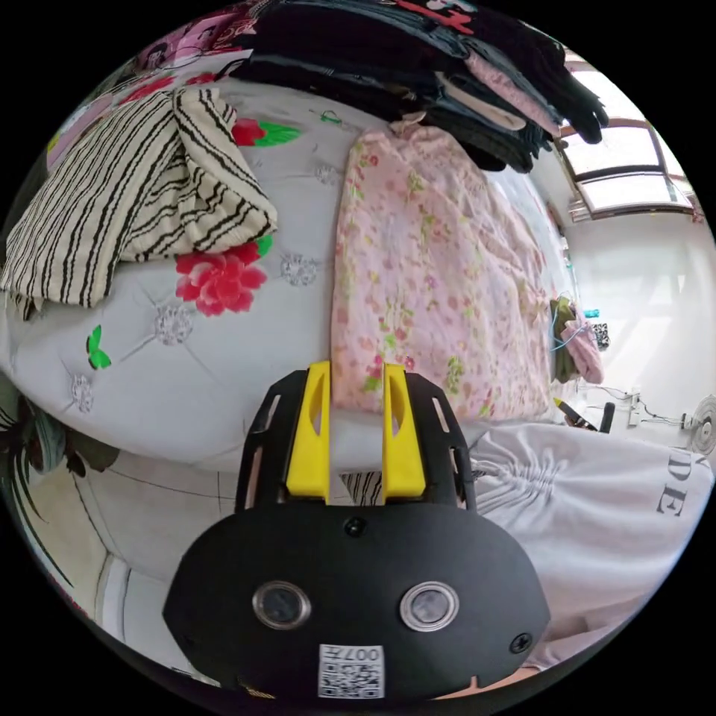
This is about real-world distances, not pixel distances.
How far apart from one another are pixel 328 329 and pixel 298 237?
0.349 feet

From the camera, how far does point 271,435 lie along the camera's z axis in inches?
2.96

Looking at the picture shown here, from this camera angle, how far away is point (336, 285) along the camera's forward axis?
8.21 inches

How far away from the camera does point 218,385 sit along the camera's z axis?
157mm

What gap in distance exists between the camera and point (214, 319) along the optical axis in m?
0.157

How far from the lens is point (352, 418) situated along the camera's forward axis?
0.716 ft

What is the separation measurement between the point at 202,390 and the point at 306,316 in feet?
0.389

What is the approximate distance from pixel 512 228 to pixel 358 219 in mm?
476

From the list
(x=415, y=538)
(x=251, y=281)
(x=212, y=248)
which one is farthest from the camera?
(x=251, y=281)

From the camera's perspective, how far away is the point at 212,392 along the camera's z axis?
0.154 m

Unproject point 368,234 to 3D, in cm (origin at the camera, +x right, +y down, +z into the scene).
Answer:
(1.0, -15.5, 22.4)

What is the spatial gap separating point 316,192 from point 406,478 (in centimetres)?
29.0

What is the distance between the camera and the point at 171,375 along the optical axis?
0.448ft

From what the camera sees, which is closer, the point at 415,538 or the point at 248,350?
the point at 415,538

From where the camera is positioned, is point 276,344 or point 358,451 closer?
point 276,344

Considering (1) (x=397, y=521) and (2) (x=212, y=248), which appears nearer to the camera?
(1) (x=397, y=521)

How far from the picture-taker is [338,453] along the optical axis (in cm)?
21.4

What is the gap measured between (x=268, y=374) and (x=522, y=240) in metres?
0.666

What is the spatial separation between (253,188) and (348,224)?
0.113m

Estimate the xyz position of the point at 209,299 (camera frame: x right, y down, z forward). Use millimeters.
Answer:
(-136, -58, 154)

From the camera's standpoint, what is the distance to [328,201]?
0.686 ft

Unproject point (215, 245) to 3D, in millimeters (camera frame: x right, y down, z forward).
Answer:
(-127, -104, 139)

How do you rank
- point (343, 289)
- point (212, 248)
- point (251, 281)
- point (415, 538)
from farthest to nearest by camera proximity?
1. point (343, 289)
2. point (251, 281)
3. point (212, 248)
4. point (415, 538)
